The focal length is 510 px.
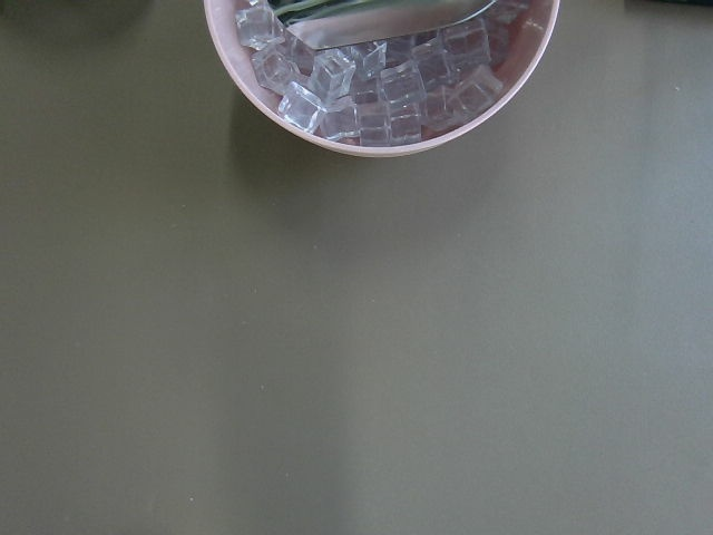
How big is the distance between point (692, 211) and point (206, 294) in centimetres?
35.6

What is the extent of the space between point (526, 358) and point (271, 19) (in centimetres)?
28.4

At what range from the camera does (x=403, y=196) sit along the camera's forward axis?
37.5 centimetres

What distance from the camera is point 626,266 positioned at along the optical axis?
1.213 ft

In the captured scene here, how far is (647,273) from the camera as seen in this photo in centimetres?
36.9

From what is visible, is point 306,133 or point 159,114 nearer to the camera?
point 306,133

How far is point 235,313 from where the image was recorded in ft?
1.224

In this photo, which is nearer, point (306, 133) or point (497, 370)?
point (306, 133)

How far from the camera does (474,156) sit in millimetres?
375

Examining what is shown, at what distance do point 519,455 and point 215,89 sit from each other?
34.4 centimetres

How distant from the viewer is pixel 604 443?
36.4 cm

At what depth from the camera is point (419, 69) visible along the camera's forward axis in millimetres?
326

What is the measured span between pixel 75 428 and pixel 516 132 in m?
0.385

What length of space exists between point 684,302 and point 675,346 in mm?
32

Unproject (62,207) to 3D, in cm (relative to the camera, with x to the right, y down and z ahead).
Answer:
(-21.7, -4.3, 37.8)

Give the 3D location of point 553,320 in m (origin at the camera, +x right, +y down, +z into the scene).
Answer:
(0.140, 0.039, 0.369)

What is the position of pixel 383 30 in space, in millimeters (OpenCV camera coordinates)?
(16, -141, 310)

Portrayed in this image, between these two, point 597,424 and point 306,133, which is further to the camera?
point 597,424

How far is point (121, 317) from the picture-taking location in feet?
1.228

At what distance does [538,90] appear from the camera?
0.376m

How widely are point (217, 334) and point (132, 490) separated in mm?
127
